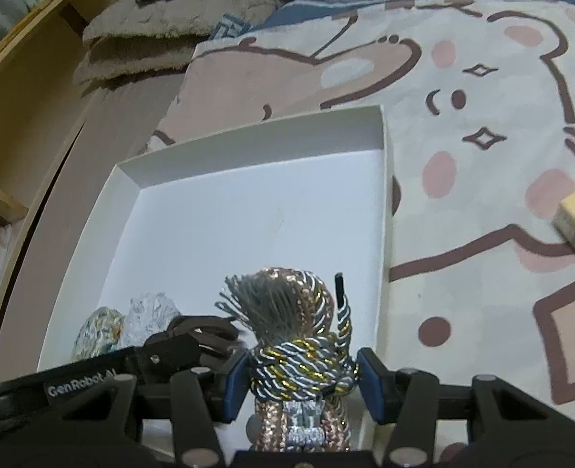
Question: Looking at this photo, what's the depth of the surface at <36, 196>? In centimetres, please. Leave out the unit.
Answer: 58.7

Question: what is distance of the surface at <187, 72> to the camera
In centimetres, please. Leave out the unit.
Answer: 50.1

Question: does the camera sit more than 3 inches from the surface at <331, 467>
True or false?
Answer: false

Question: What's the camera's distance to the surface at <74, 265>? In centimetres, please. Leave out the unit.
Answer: 33.7

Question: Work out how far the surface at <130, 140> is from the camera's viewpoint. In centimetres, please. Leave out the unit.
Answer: 56.1

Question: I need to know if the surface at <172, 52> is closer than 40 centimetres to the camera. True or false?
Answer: false

